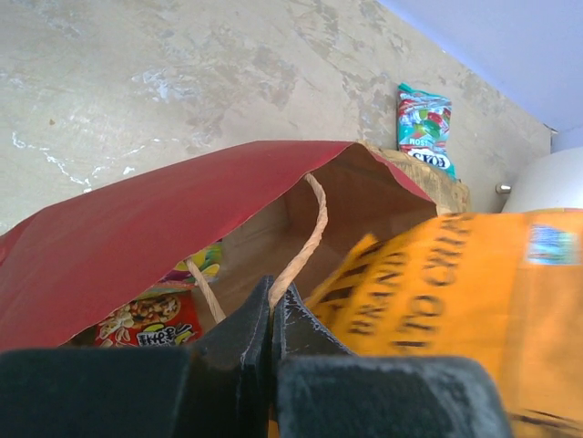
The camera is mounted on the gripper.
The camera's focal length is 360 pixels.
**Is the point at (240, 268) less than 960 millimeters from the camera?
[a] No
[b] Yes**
b

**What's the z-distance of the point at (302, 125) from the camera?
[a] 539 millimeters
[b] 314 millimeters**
a

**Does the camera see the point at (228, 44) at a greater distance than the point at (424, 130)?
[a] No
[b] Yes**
a

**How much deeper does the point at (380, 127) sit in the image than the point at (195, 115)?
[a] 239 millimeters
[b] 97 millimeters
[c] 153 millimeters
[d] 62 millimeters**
c

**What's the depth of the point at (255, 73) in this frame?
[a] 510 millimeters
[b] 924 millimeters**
a

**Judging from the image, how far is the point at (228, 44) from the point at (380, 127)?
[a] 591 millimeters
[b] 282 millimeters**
b

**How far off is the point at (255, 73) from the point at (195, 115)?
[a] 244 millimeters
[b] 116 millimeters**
b

